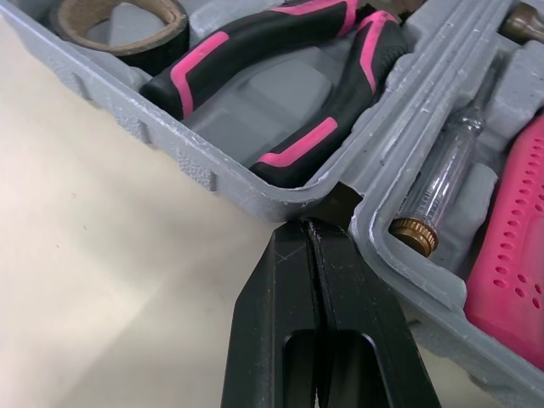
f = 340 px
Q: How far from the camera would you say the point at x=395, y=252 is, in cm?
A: 8.1 centimetres.
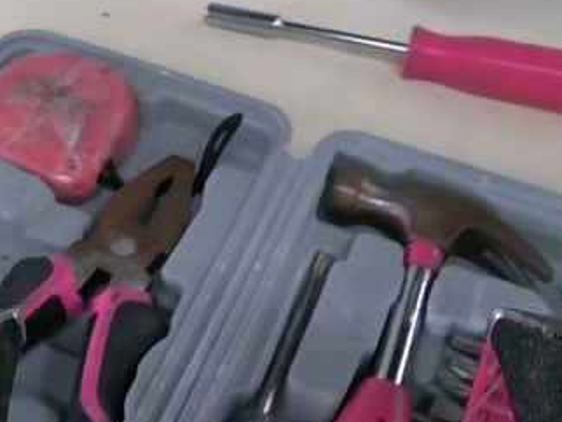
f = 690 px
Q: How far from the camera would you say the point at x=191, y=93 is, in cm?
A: 25.2 centimetres.
